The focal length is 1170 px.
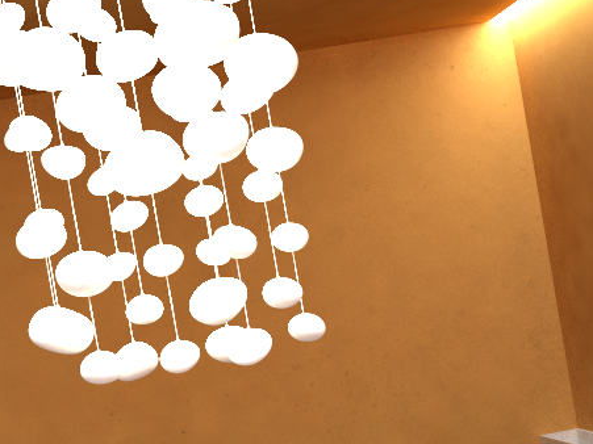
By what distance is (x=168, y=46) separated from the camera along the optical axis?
6.78 feet

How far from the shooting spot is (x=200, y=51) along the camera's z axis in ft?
6.75

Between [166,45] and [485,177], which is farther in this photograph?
[485,177]

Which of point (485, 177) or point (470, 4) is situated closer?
point (470, 4)

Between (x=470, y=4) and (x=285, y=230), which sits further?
(x=470, y=4)

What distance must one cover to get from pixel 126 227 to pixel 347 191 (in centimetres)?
499

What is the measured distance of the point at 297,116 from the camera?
729cm

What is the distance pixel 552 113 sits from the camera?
7.17m

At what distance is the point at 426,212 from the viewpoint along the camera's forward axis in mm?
7398

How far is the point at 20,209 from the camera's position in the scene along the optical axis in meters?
6.93

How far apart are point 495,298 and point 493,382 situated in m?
0.52

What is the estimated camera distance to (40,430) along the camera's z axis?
6843 mm

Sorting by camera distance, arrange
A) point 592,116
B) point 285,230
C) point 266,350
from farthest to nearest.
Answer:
point 592,116, point 285,230, point 266,350

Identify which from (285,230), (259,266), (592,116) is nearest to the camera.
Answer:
(285,230)

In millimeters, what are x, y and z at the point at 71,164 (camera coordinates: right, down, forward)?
(-400, -103, 2068)

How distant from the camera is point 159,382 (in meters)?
7.00

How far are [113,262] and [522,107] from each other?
17.7 feet

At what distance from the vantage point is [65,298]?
6.94 metres

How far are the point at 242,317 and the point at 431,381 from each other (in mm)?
1251

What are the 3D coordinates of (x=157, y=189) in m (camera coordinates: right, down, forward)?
(-0.27, -0.06, 2.22)

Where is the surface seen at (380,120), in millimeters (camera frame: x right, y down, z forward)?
(509, -621, 7386)

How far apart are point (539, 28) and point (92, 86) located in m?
5.08

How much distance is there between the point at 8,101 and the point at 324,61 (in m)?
1.95
